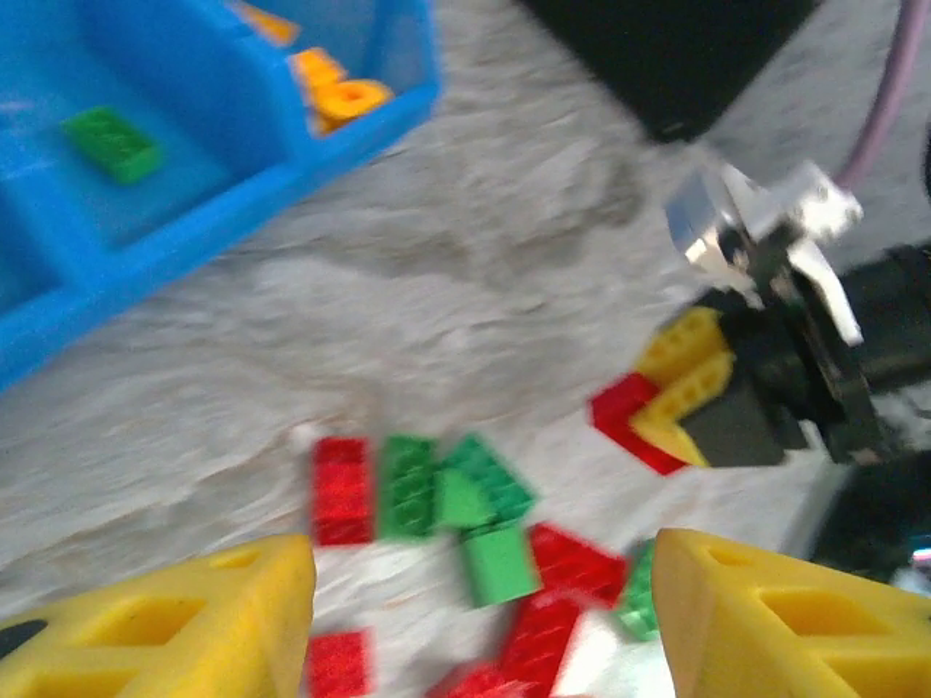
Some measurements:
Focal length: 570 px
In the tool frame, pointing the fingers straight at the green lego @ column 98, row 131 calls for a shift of 26 centimeters to the left and 4 centimeters up.
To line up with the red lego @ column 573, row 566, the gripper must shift right.
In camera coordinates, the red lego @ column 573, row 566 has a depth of 36 centimeters.
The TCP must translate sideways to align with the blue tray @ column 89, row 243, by 20 centimeters to the left.
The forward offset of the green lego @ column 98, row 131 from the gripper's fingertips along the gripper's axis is 33 centimeters.
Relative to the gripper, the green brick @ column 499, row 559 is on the right.
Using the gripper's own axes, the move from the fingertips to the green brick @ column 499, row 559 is 1 centimeter to the right, 18 centimeters down and 18 centimeters forward.
